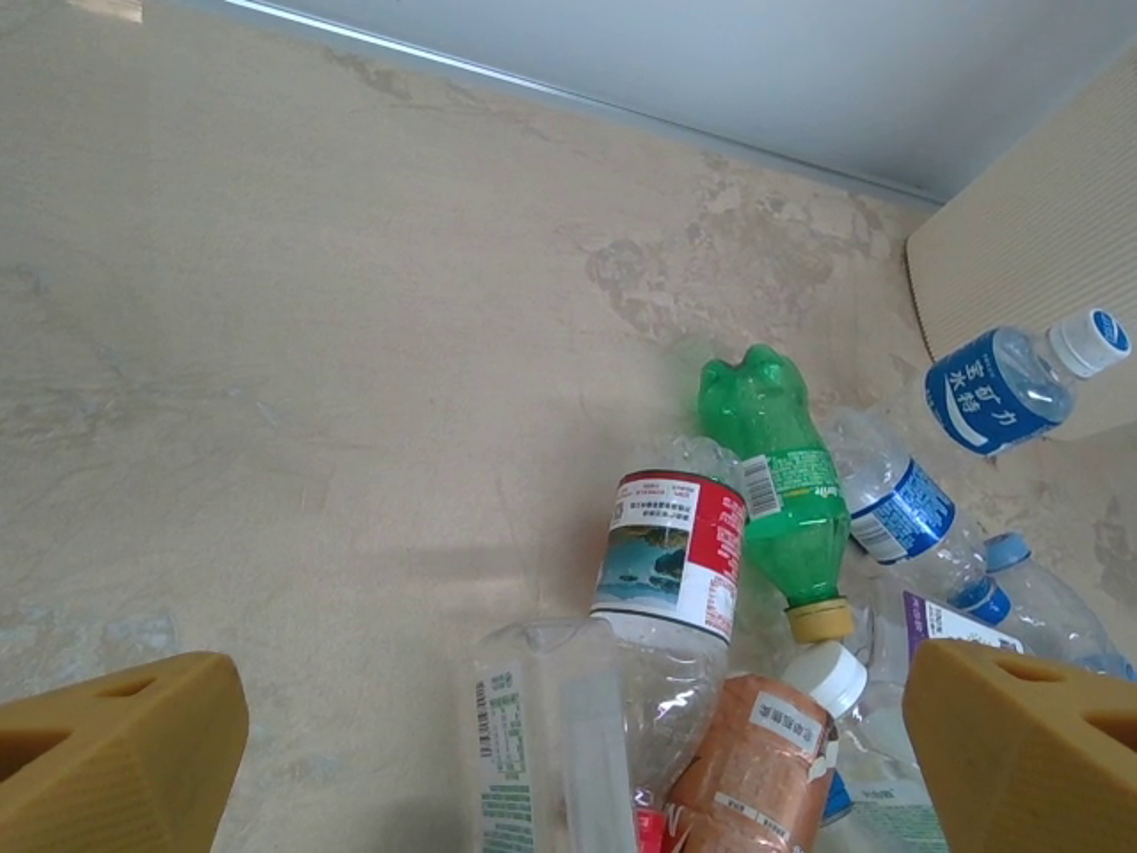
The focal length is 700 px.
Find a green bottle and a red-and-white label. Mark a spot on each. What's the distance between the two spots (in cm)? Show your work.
Green bottle: pixel (752, 400), depth ≈ 37.7 cm
Red-and-white label: pixel (672, 558), depth ≈ 29.0 cm
Difference in the image plane ≈ 9.0 cm
Depth difference = 37.7 − 29.0 = 8.7 cm
Distance = √(difference in the image plane² + depth difference²) = √(9.0² + 8.7²) = 12.5 cm
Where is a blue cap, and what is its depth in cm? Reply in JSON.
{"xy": [1008, 550], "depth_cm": 44.3}
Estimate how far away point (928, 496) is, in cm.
39.7
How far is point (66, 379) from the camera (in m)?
0.276
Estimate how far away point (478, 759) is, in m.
0.270
